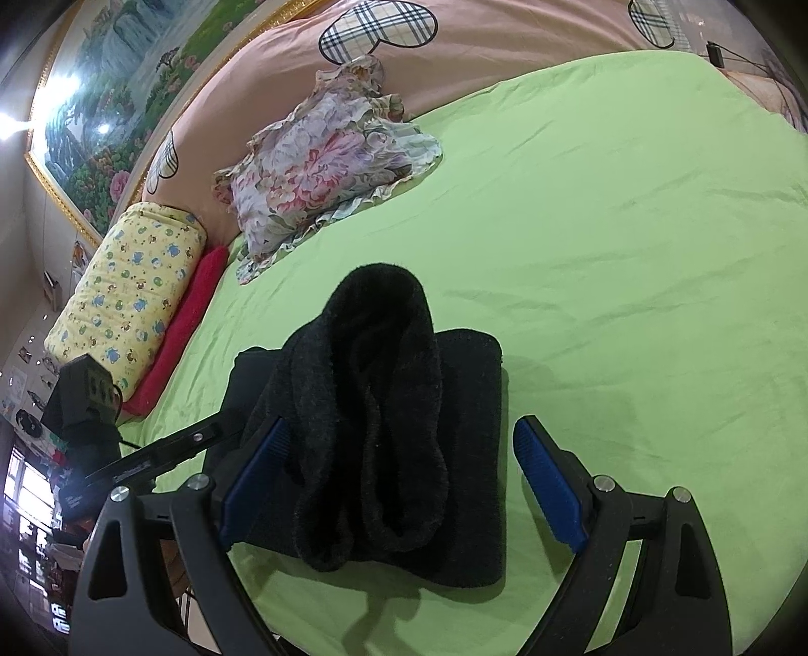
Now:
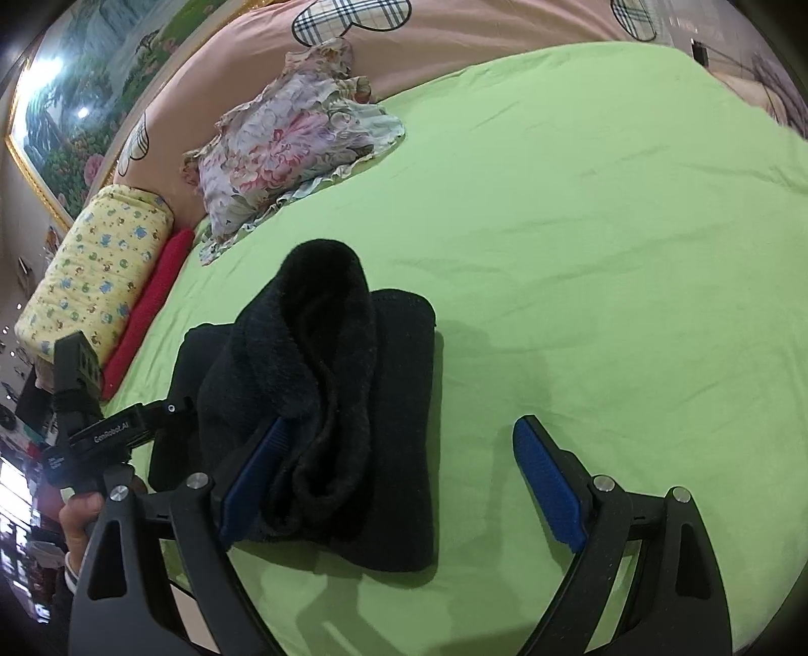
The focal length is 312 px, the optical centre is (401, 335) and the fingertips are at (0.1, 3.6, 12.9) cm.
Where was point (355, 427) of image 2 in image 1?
[429, 464]
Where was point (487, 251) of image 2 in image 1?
[541, 286]
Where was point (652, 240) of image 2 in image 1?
[690, 277]
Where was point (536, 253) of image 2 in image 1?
[587, 289]
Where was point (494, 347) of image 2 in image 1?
[556, 382]
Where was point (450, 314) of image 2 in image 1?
[512, 350]
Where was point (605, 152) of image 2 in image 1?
[640, 180]
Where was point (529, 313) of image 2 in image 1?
[588, 350]
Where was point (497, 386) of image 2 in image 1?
[559, 418]
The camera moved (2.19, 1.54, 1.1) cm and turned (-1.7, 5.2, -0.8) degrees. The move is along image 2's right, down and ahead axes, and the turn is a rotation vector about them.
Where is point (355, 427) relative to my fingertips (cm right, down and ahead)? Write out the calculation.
Match in image 1: (429, 464)
Lens distortion: too large to triangulate
Estimated depth ~ 11.1 cm
Right of the camera = (x - centre x) * depth / focal length = (355 - 401) * 11.1 / 312 = -1.6 cm
Down from the camera = (y - centre y) * depth / focal length = (427 - 335) * 11.1 / 312 = 3.3 cm
From the fingertips = (right, down, depth) - fingertips = (-1.6, 3.3, 11.1) - (0.1, 3.6, 12.9) = (-1.7, -0.3, -1.8) cm
Between the fingers? yes
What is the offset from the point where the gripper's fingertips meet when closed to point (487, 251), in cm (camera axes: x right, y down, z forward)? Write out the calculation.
Match in image 1: (541, 286)
Lens distortion: small
With the camera's turn undone = (541, 286) rotated by (1.7, -5.2, 0.8) degrees = (510, 280)
Shift in y = 280 - 251 = 29 px
Pixels from centre = 280 - 335 = -55 px
Depth = (focal length * move down - pixels from centre * move ahead) / shift = (312 * 1.54 - (-55) * 1.1) / 29 = (480.48 - (-60.5)) / 29 = 540.98 / 29 = 18.7 cm
Right of the camera ~ 5.4 cm
Down from the camera ~ -5.3 cm
From the fingertips = (right, down, depth) - fingertips = (5.4, -5.3, 18.7) - (0.1, 3.6, 12.9) = (5.3, -8.9, 5.8) cm
Between the fingers? no
